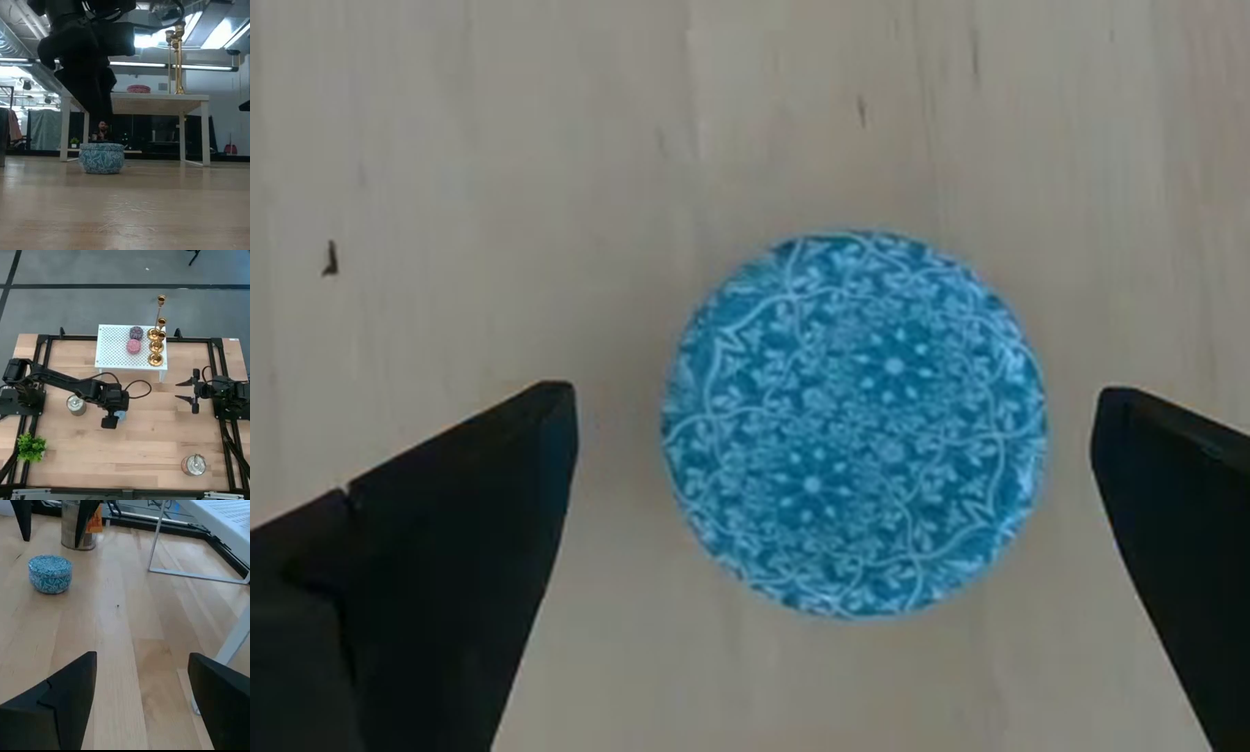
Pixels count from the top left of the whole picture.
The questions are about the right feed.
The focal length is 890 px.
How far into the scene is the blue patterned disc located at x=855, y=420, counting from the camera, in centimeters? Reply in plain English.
That's 14.0 centimetres.
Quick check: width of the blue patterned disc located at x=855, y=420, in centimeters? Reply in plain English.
Just about 6.1 centimetres.
